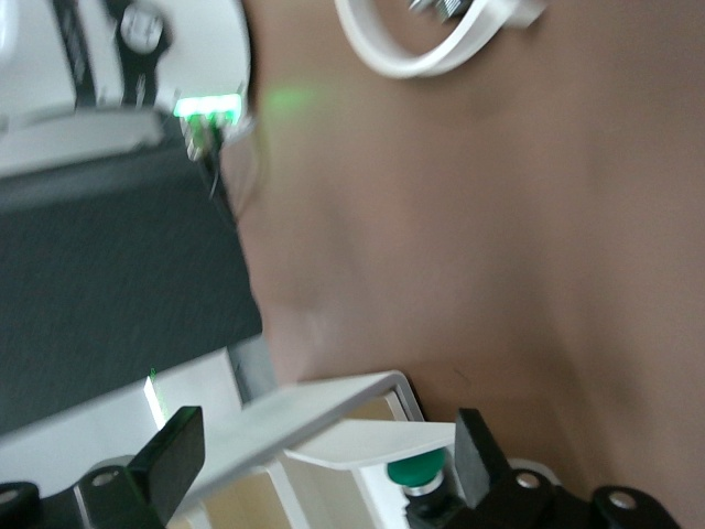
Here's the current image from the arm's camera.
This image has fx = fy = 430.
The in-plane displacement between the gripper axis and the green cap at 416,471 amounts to 0.05 meters right and 0.07 meters down.
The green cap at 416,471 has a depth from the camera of 0.26 meters.
